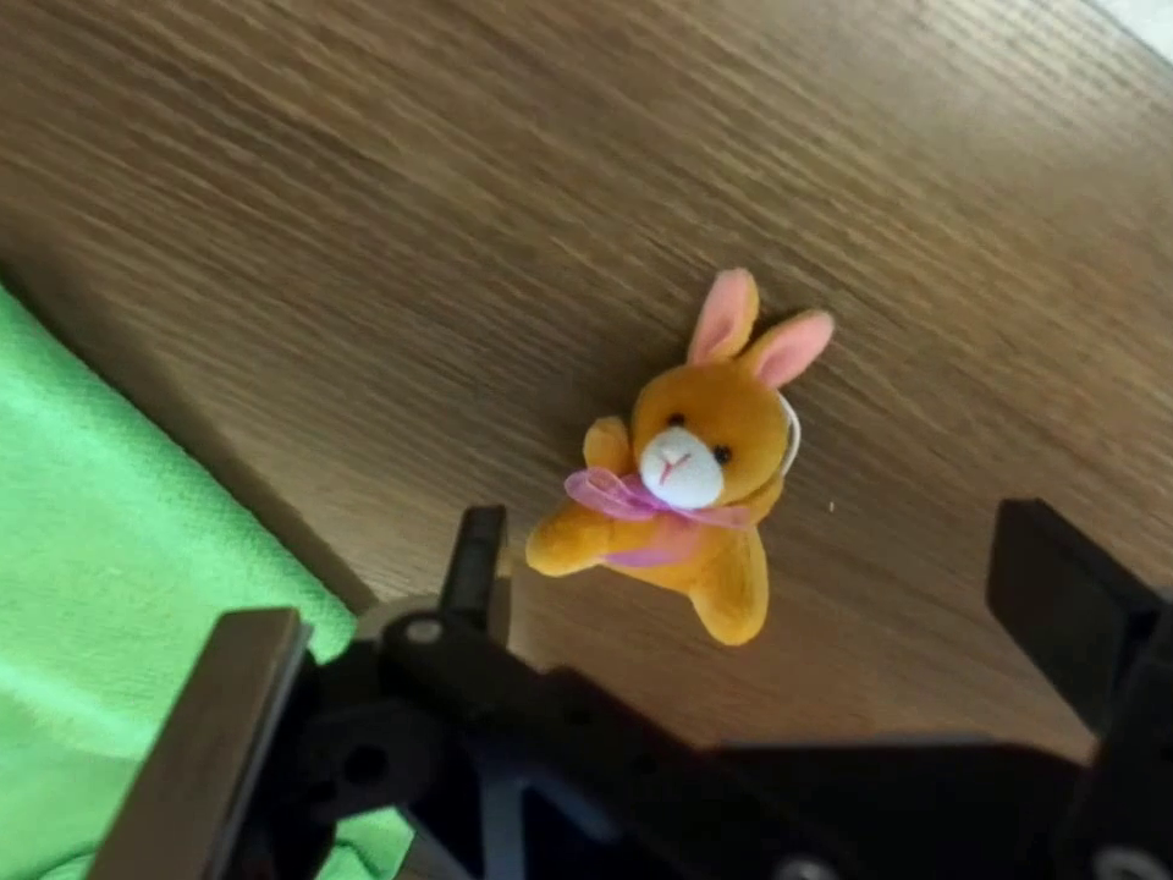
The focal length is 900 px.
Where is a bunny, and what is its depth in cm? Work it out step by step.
Position in the image: (697, 465)
Edge pixels: (646, 581), (757, 292)
Size in pixels = sqrt((757 - 646)^2 + (581 - 292)^2) = 310 px
Real size: about 7.4 cm
Distance from the camera = focal length * real size / size in pixels = 900 * 7.4 / 310 = 21.5 cm
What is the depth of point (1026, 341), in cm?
23.0
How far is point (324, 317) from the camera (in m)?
0.215
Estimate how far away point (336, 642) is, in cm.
24.1
